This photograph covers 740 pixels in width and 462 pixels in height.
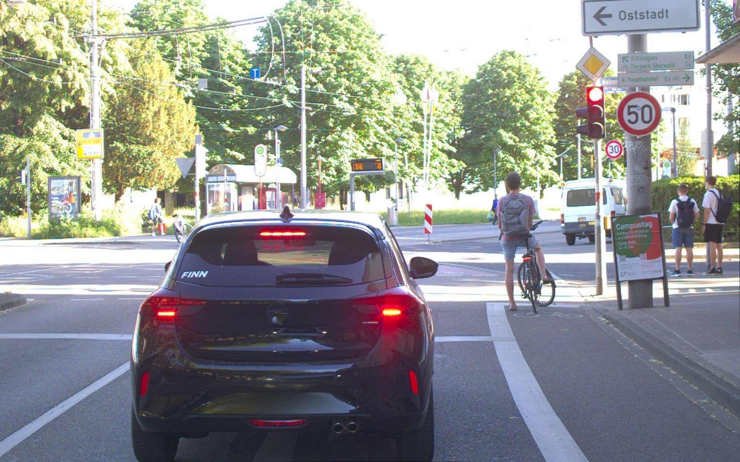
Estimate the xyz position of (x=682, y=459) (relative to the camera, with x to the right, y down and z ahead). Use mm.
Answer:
(1857, 1371, 7790)

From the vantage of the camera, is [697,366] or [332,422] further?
[697,366]

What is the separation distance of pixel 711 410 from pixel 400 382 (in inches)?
136

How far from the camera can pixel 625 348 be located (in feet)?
44.2

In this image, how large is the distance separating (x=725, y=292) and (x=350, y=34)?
5591cm

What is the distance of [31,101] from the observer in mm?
58953

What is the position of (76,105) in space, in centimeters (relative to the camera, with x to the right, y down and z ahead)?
(-1292, -533, 5870)

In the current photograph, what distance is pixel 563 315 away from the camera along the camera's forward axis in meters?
17.4

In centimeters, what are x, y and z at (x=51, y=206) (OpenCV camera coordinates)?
(-1507, -94, 6293)

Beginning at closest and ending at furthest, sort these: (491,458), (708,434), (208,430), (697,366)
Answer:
(208,430)
(491,458)
(708,434)
(697,366)

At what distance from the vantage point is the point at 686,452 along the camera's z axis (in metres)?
8.12

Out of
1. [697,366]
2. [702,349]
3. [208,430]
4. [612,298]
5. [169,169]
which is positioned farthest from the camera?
[169,169]

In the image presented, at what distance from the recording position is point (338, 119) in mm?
75272

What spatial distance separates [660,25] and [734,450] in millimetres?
10234

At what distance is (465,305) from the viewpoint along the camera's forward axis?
18.7 meters

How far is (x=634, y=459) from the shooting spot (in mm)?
7821

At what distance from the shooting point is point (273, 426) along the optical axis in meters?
6.82

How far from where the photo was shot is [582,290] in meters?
22.0

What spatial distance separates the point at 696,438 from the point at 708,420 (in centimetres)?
75

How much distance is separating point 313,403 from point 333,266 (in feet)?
2.59

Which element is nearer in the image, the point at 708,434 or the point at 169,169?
the point at 708,434

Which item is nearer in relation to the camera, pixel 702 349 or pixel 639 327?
pixel 702 349

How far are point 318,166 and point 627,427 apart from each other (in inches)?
2268
